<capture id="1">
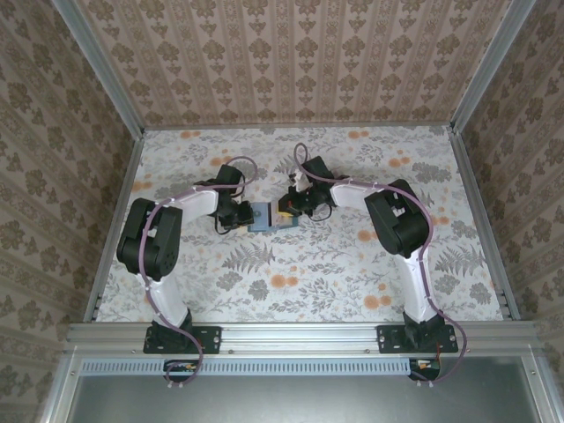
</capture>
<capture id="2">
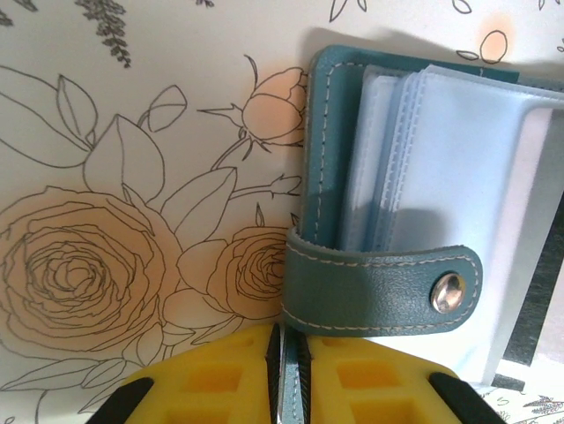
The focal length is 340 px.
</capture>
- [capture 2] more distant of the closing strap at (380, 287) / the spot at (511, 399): The spot at (511, 399)
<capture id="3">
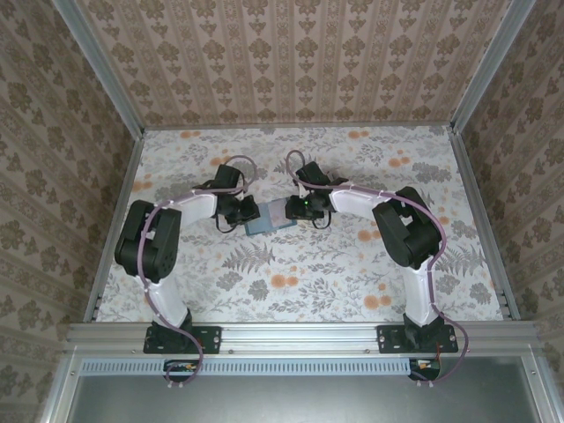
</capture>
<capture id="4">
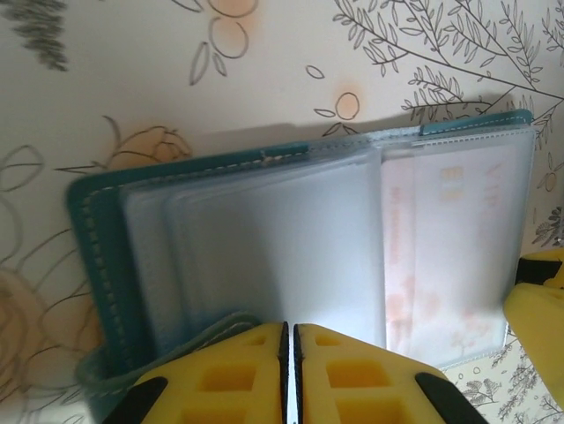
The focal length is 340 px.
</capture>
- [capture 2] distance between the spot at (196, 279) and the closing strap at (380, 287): 42 mm
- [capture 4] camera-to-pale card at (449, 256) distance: 126 mm
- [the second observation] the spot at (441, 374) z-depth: 62 mm
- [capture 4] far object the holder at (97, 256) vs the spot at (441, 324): The spot at (441, 324)
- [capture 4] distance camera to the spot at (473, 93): 127 mm
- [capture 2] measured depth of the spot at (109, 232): 73 mm
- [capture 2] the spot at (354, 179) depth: 78 mm
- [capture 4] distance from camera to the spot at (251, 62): 86 mm
